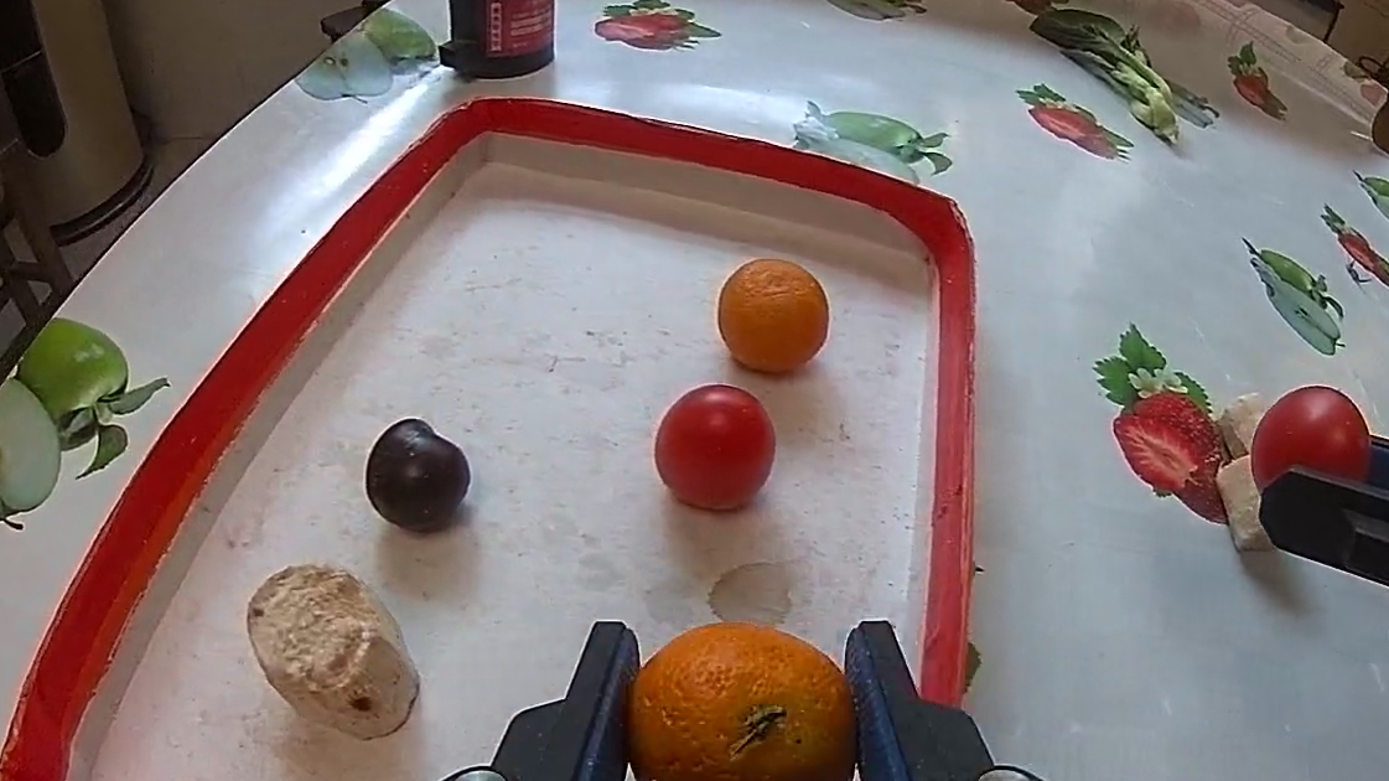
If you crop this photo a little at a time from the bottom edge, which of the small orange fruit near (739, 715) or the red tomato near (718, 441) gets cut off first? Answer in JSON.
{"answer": "the small orange fruit"}
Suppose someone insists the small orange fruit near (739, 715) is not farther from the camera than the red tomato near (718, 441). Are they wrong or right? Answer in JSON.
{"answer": "right"}
